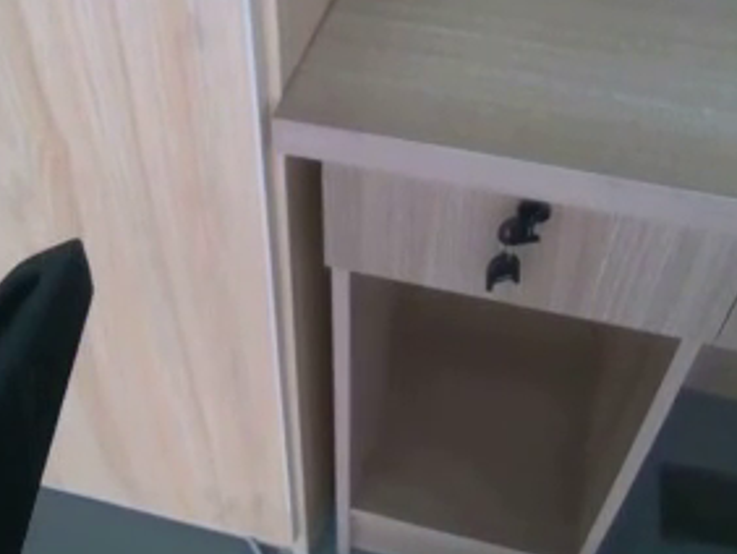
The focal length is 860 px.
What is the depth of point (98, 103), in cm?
53.3
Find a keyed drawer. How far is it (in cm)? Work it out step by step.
Position in the image: (638, 273)
Edge pixels: (324, 210), (734, 292)
Apparent size = sqrt((734 - 324)^2 + (292 - 210)^2) = 418 px
Physical size ≈ 26.7 cm
Distance = focal length * physical size / apparent size = 860 * 26.7 / 418 = 54.9 cm
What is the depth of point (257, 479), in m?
0.838
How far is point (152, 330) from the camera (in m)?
0.694
